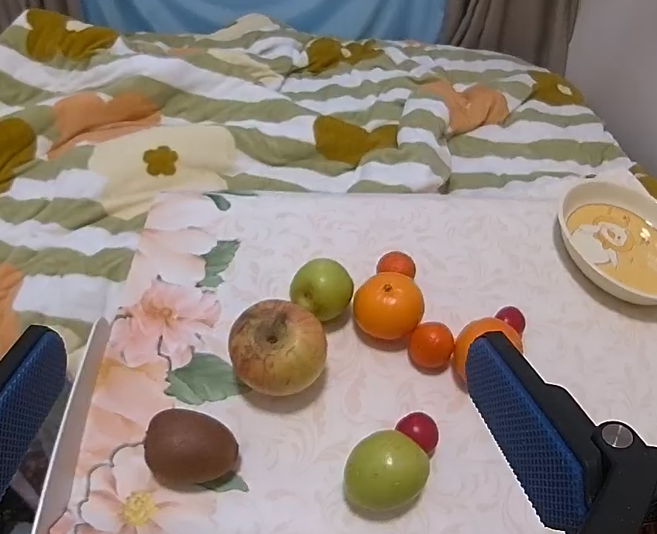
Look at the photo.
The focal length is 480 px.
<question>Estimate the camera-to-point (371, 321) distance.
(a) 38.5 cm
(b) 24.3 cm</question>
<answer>a</answer>
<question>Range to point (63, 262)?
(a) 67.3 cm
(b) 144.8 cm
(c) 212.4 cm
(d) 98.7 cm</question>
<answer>a</answer>
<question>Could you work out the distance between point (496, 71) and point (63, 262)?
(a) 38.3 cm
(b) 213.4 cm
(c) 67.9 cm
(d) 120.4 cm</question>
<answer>d</answer>
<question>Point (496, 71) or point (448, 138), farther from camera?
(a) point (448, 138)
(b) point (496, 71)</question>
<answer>b</answer>
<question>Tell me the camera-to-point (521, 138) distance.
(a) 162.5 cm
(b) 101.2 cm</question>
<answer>b</answer>
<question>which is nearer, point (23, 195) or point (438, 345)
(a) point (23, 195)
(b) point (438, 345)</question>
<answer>b</answer>
